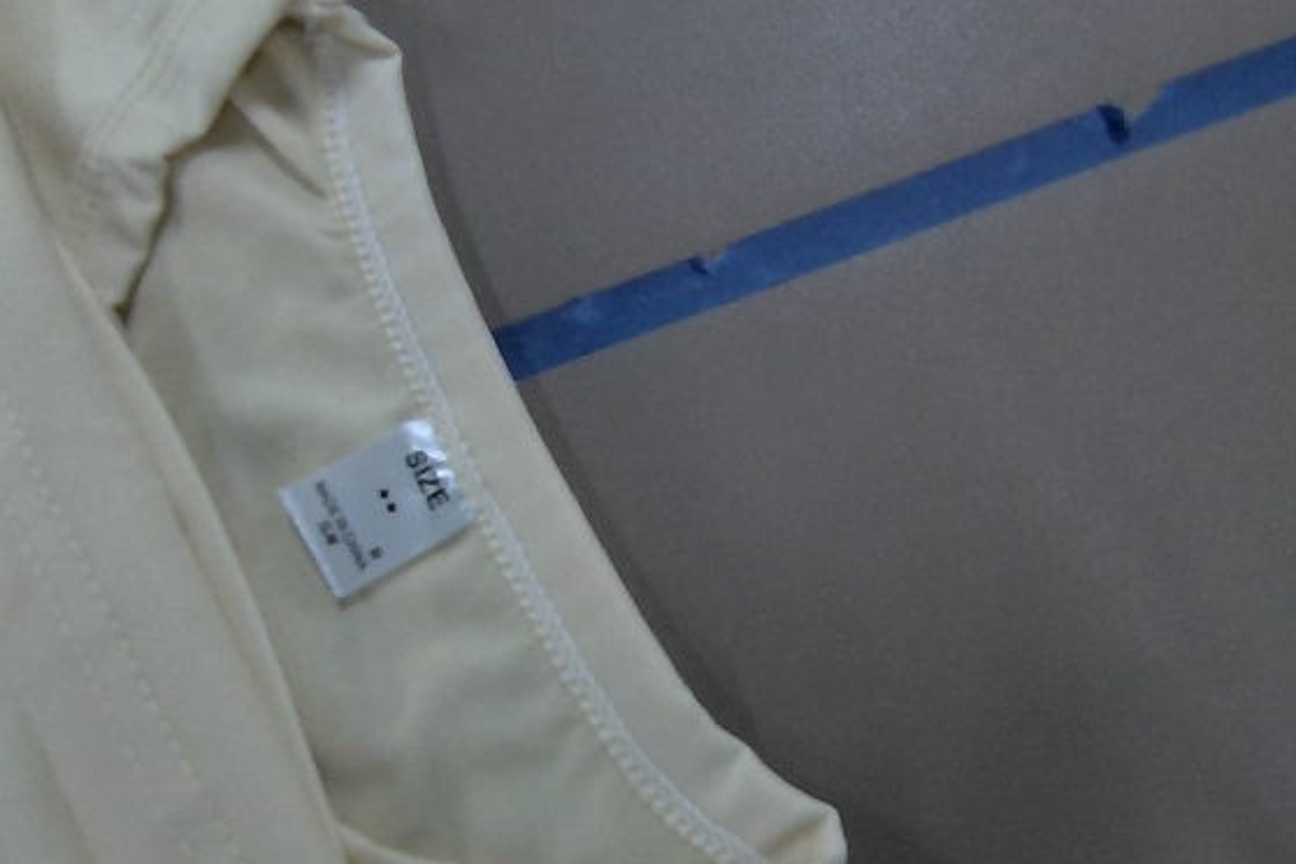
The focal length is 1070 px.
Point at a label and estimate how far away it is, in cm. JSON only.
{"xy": [384, 505], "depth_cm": 17.8}
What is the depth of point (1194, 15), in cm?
18.8
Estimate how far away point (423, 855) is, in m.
0.17
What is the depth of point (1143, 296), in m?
0.18
